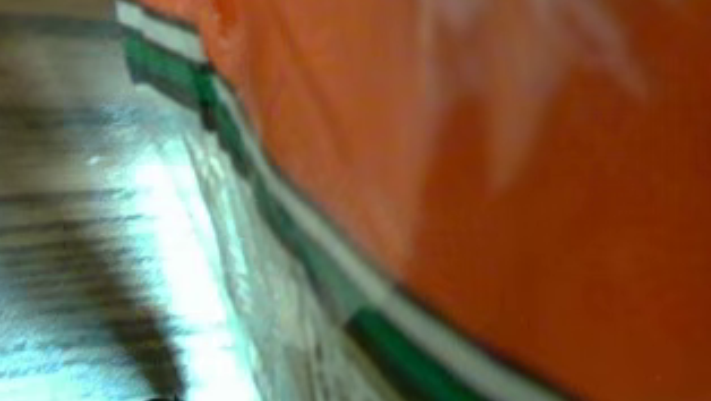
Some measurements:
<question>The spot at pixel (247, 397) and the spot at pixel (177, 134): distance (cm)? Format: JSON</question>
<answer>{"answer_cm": 4.3}</answer>
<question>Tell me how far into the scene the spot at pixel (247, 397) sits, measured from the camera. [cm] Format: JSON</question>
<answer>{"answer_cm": 10.5}</answer>
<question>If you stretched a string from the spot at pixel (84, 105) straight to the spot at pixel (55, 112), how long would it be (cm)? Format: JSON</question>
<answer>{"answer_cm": 0.3}</answer>
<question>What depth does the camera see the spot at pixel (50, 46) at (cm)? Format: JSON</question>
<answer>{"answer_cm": 7.2}</answer>
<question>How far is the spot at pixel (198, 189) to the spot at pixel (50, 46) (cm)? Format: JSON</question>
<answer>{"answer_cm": 2.1}</answer>
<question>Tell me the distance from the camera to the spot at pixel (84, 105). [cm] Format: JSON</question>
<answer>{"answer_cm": 7.7}</answer>
